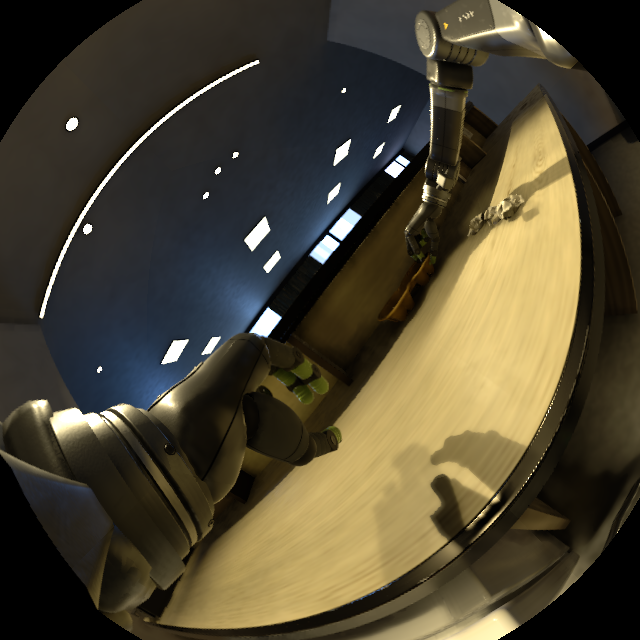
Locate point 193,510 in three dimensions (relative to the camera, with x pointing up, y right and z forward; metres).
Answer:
(-0.055, -0.037, 0.039)

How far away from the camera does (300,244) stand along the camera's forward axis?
270.69 inches

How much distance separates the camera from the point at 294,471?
40.0cm

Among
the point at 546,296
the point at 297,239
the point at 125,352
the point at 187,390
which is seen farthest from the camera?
the point at 297,239

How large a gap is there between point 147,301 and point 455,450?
3123 millimetres

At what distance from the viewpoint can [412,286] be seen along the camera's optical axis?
0.476m

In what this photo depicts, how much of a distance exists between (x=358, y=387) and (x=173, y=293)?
124.21 inches

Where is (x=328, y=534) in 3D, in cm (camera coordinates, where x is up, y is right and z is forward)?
(-25.0, 1.0, 17.0)

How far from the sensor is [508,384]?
13.2 cm

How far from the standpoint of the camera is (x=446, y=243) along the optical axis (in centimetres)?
51.4

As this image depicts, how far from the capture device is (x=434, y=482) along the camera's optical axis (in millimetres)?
132

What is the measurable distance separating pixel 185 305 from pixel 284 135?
301.0 cm

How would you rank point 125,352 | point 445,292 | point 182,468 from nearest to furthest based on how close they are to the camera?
point 182,468, point 445,292, point 125,352

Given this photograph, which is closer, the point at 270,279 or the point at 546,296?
the point at 546,296

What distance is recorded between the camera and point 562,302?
10.7 centimetres

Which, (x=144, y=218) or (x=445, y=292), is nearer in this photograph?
(x=445, y=292)

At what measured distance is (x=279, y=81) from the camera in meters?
1.329

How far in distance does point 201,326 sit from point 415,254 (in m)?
4.672

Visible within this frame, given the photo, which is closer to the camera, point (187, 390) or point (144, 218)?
point (187, 390)

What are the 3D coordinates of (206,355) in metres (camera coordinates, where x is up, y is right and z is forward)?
(-1.005, -3.213, 5.624)

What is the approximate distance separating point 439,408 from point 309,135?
392.4cm

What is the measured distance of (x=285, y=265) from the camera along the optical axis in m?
7.058

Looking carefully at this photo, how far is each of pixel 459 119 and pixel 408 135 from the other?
12228 mm
